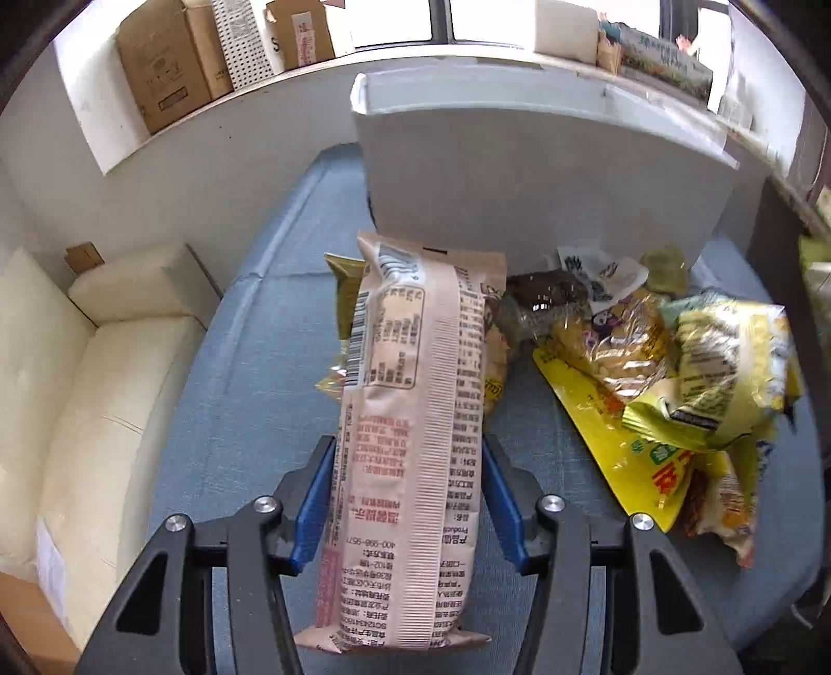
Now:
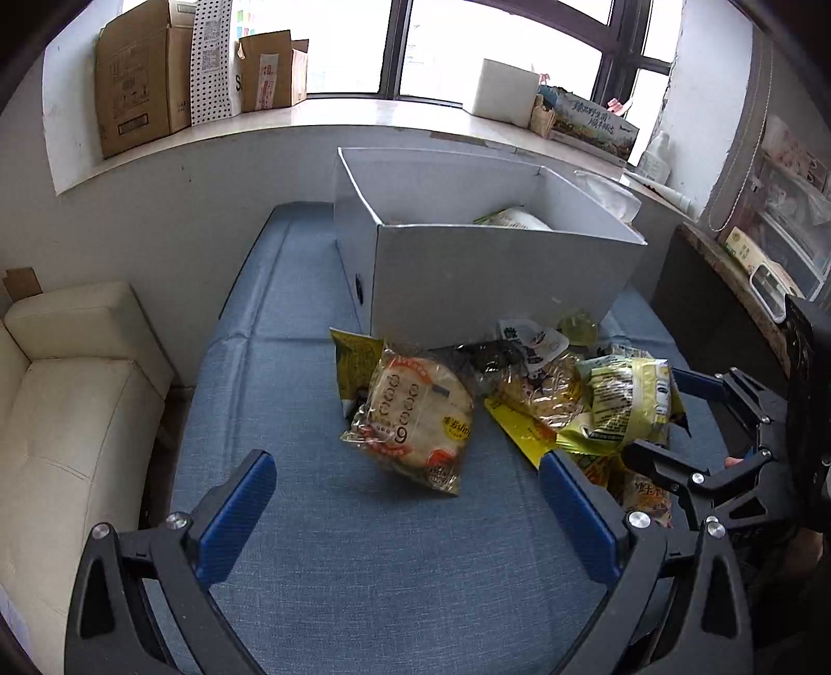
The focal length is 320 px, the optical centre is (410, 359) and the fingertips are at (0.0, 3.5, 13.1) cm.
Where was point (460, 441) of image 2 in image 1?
[485, 402]
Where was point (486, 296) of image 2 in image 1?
[541, 216]
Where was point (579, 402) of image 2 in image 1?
[661, 362]
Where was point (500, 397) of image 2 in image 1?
[553, 348]
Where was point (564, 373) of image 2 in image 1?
[642, 319]
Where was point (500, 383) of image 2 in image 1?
[555, 328]
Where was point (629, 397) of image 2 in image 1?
[733, 360]
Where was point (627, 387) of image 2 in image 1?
[730, 344]
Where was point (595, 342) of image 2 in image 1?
[685, 289]
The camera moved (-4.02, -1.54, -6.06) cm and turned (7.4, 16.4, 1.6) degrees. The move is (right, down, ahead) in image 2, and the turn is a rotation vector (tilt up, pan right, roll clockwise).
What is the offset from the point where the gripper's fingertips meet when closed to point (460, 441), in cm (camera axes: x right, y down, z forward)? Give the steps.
Same point in image 1: (485, 402)
Lens distortion: small
Without the rotation = (485, 402) rotated by (-7.4, -16.4, -1.6) degrees = (394, 443)
Shift in x = 394 − 460 = -66 px
Pixels from centre = 394 − 410 = -16 px
Depth = (focal length × move right − pixels from centre × move ahead) ÷ shift = (320 × (-4.02) − (-16) × (-6.06)) ÷ (-66) = (-1286.4 − 96.96) ÷ (-66) = -1383.36 ÷ (-66) = 21.0 cm
Right of the camera ≈ 3.5 cm
Down from the camera ≈ 5.6 cm
From the fingertips = (right, down, depth) − fingertips = (3.5, 5.6, 21.0) − (0.0, 3.5, 13.1) = (3.5, 2.1, 7.9) cm
Between the fingers? no
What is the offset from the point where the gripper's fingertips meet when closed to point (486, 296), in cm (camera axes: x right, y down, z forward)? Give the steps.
Same point in image 1: (541, 216)
Lens distortion: too large to triangulate
Estimated depth ≈ 24.3 cm
Right of the camera ≈ 6.0 cm
Down from the camera ≈ -5.0 cm
From the fingertips = (right, down, depth) − fingertips = (6.0, -5.0, 24.3) − (0.0, 3.5, 13.1) = (6.0, -8.5, 11.2) cm
Between the fingers? no
